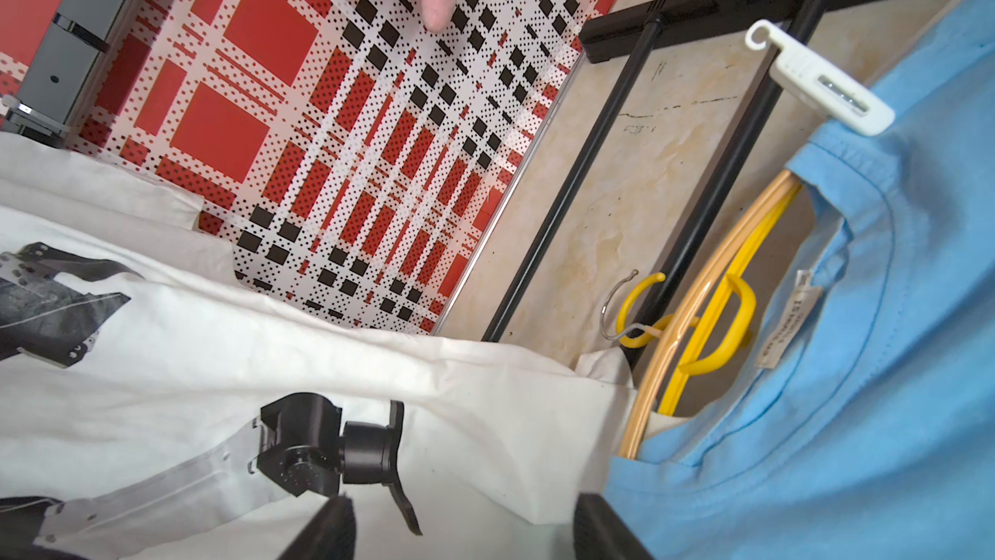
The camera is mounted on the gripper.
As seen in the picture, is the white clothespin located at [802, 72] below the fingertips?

no

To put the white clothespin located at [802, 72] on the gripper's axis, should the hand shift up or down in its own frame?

up

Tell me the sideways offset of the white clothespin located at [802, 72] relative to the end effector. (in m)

0.170 m to the right

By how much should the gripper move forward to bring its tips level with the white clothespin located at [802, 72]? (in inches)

6.1 in

